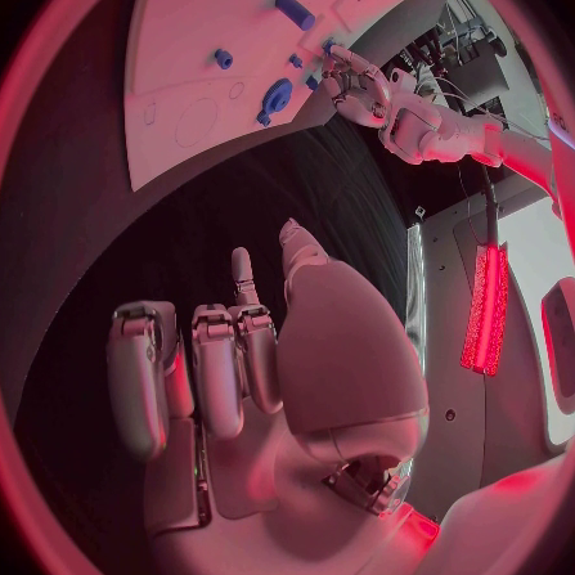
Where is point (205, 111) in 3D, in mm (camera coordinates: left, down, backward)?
(100, -170, -154)

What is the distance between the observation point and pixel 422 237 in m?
2.088

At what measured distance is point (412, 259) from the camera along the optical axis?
2.022 meters

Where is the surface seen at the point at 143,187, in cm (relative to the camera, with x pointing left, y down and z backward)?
(19.1, -10.6, -16.9)

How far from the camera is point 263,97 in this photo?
0.697 ft

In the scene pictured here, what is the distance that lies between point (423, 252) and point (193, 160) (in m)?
2.635

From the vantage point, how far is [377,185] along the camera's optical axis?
1.863 meters

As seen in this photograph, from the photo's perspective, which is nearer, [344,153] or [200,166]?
[200,166]

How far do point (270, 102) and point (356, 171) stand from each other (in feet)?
5.333

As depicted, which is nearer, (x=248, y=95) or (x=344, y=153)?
(x=248, y=95)

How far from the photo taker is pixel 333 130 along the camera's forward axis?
140.6cm

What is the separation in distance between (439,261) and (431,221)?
0.846m

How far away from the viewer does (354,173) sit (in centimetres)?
146.0

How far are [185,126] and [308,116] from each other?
0.428 metres

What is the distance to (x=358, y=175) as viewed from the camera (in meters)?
1.510

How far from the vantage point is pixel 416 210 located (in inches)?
88.72

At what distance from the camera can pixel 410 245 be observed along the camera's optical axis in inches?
86.36

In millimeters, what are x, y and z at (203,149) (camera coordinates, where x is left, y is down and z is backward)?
(128, -168, -216)

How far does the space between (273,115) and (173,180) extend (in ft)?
0.720

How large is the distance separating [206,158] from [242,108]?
0.093m
